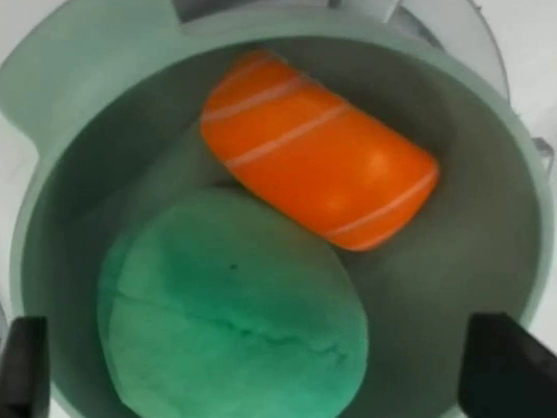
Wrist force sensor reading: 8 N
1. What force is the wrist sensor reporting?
The wrist sensor is reporting a force of 8 N.
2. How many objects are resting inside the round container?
There are two objects inside the container.
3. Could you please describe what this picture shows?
The picture shows a round green container holding a rounded green object and an orange object with pale stripes, with dark gripper fingers visible at the lower edges.
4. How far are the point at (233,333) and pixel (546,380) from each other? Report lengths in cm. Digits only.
5.8
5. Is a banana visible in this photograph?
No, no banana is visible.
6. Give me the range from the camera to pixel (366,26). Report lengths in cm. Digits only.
15.3
